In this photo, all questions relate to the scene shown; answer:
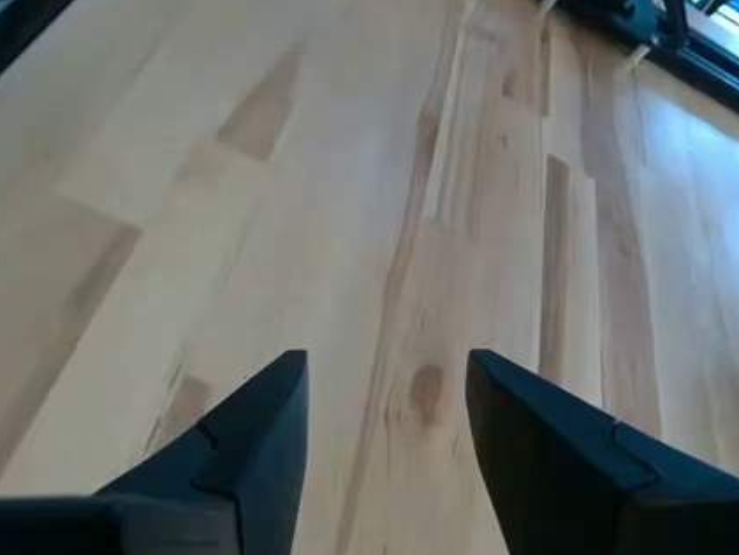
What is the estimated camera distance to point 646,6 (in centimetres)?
58.1

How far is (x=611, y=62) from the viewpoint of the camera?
54.8 cm

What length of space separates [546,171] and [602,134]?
0.095 metres

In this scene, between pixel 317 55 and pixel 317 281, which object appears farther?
pixel 317 55

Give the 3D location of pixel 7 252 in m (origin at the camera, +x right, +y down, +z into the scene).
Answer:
(-0.150, -0.010, 0.228)

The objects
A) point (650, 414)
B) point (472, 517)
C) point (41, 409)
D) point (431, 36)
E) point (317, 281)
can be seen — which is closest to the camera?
point (41, 409)

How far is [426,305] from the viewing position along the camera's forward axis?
31.1 cm

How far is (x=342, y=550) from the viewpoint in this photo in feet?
0.756

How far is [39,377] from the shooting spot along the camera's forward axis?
212 millimetres

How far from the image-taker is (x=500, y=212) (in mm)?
375

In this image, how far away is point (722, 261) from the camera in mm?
459

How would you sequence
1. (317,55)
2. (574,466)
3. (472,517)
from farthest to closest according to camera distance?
1. (317,55)
2. (472,517)
3. (574,466)

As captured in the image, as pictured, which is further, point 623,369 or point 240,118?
point 623,369

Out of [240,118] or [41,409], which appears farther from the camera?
[240,118]

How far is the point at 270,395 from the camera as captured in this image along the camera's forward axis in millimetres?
83

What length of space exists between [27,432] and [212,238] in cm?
11.5

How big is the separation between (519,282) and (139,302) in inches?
8.62

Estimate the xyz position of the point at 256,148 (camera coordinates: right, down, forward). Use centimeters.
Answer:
(-6.3, -7.1, 31.2)

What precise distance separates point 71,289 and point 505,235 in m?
0.252

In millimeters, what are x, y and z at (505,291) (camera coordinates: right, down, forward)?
(80, 8, 341)

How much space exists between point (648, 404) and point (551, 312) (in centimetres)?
7.9

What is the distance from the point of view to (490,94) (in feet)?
1.430

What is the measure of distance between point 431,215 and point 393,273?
55 millimetres
